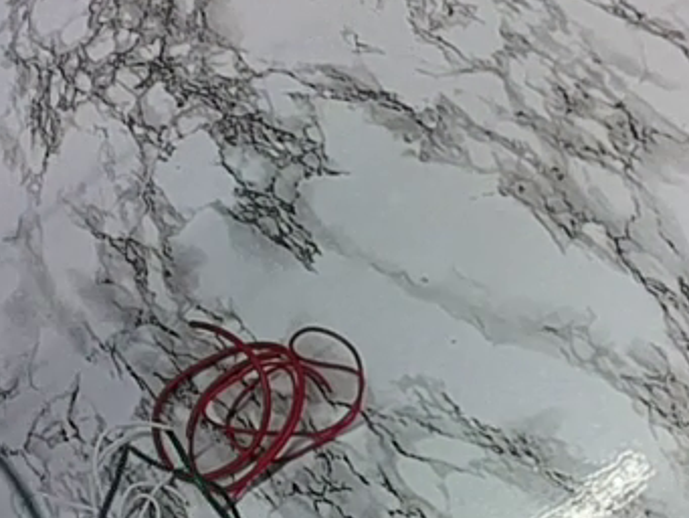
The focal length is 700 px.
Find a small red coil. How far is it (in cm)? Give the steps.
Location: (265, 425)
Opposite edges: (187, 448), (324, 328)
Apparent size = √((324 - 187)² + (448 - 328)²) = 182 px
Real size ≈ 8.4 cm
Distance from the camera = focal length · real size / apparent size = 700 · 8.4 / 182 = 32.3 cm
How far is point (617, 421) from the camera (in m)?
0.29
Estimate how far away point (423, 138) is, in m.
0.36
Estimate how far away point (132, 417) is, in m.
0.32
